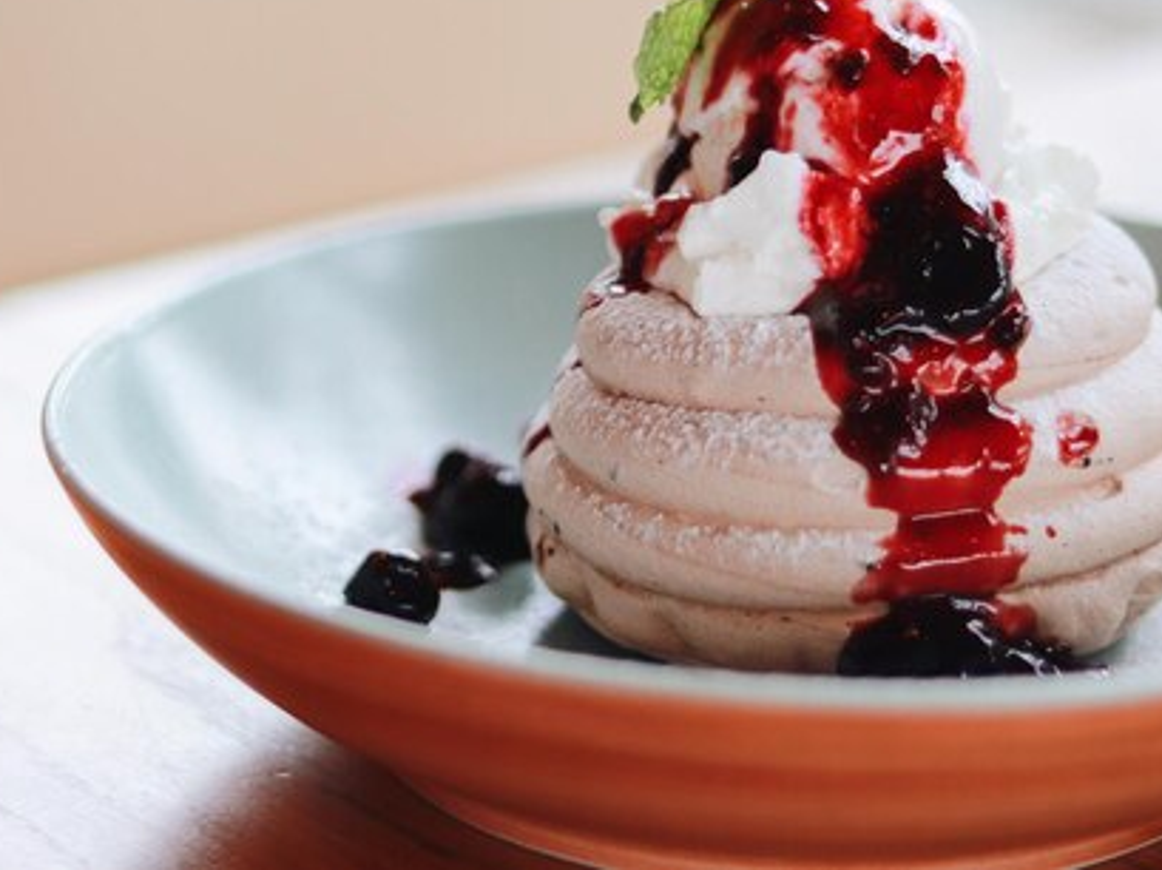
dist the dessert at pixel (x=859, y=342) to the whipped cream at pixel (x=771, y=197)? In centimetres, please. Return JSON.
Answer: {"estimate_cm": 2.5}
Taking depth into account, what's the distance between the meringue layer at pixel (x=791, y=518) and the blueberry compote at pixel (x=890, y=297)? In centimetres, please. Return JSON.
Answer: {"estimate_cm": 3.4}
